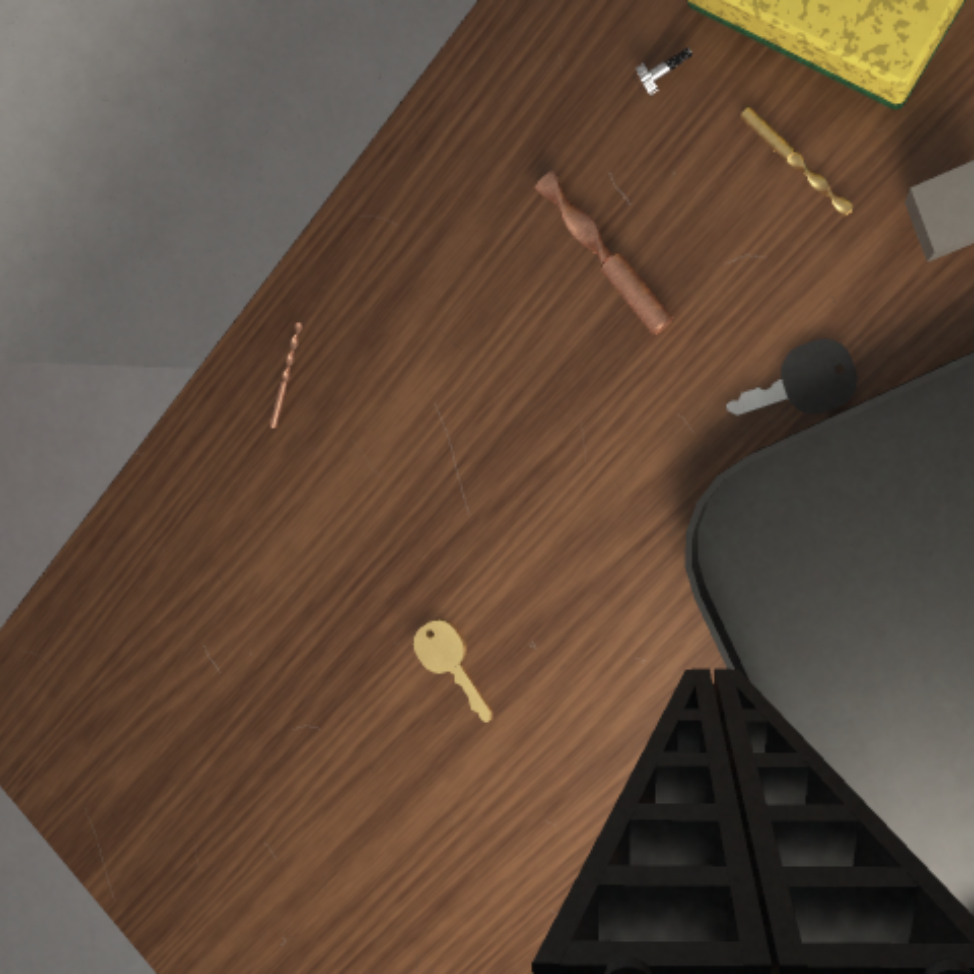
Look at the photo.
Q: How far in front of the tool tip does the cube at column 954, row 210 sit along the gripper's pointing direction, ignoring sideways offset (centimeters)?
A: About 18.5 cm.
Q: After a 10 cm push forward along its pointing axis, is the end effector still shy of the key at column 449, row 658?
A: Yes.
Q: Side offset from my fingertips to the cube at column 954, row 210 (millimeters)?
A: Should be 101 mm right.
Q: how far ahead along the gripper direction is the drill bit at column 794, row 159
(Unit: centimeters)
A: 22.5 cm along the approach axis.
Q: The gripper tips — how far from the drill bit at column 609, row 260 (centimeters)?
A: I estimate 23.0 cm.
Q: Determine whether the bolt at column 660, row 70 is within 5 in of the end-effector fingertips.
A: No.
